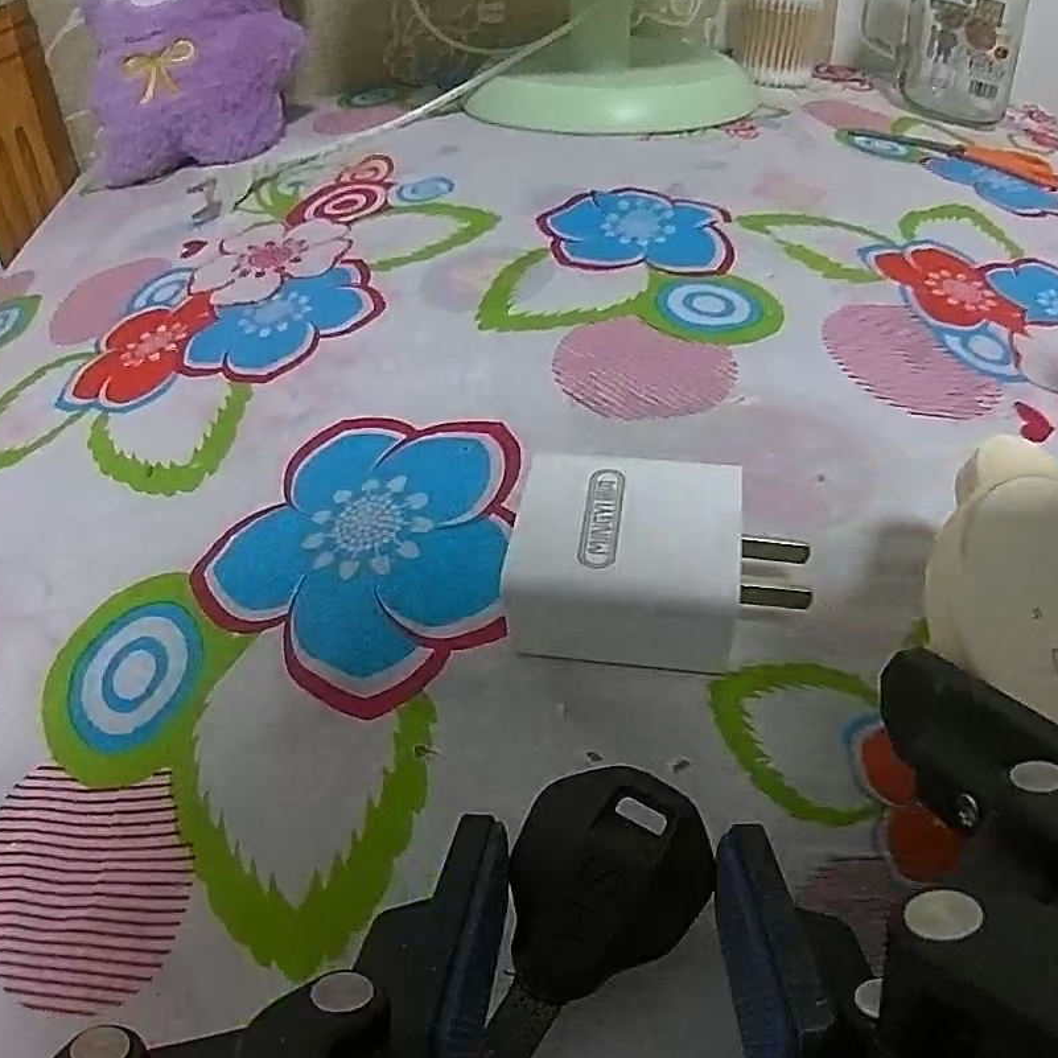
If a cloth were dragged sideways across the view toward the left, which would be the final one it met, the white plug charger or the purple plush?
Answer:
The purple plush
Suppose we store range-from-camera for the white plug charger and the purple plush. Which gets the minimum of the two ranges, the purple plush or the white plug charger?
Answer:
The white plug charger
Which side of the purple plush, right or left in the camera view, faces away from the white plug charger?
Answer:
Left
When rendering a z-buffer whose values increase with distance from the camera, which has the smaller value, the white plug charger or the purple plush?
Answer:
The white plug charger
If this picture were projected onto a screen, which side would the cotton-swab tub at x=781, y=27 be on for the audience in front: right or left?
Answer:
Right
